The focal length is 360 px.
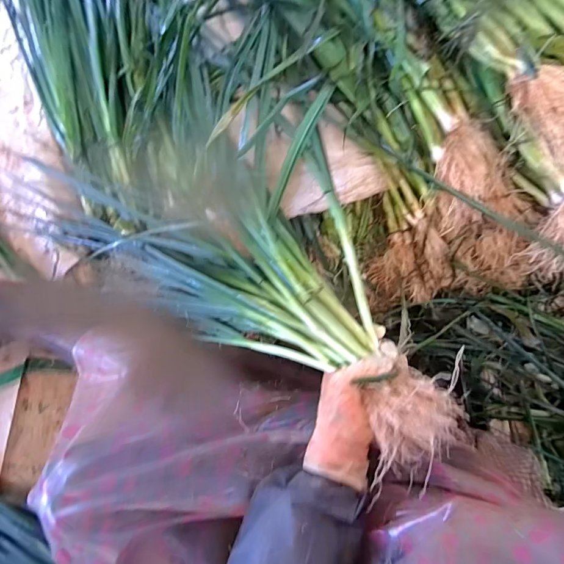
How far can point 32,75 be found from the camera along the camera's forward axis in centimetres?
61.9

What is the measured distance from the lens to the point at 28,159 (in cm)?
62.2

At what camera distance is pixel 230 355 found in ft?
1.913

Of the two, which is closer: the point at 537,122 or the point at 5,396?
the point at 537,122

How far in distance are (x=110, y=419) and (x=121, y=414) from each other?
16mm

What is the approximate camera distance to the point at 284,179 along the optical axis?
1.502 ft

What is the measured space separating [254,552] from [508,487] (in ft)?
0.877

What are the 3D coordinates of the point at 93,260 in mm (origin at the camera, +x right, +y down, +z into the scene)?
(-319, -36, 611)

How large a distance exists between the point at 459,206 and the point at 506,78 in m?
0.152

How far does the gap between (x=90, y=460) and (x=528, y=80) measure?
63.3 centimetres

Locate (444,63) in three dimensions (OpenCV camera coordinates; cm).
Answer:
(21.0, -28.3, 46.7)

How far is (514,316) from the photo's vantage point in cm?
61.9

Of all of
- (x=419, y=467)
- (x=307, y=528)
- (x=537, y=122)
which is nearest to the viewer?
(x=307, y=528)

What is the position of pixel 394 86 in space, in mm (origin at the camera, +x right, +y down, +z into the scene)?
(147, -257, 475)

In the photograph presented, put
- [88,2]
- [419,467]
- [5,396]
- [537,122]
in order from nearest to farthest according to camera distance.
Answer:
[419,467] < [537,122] < [88,2] < [5,396]

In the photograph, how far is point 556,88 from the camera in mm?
401

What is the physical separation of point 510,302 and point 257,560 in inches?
21.77

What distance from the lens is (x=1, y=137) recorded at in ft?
2.114

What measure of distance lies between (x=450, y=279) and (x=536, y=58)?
28.4 cm

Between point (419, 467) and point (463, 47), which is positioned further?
point (463, 47)

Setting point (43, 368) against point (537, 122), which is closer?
point (537, 122)

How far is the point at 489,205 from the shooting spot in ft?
1.559

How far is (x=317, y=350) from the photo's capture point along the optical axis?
16.22 inches
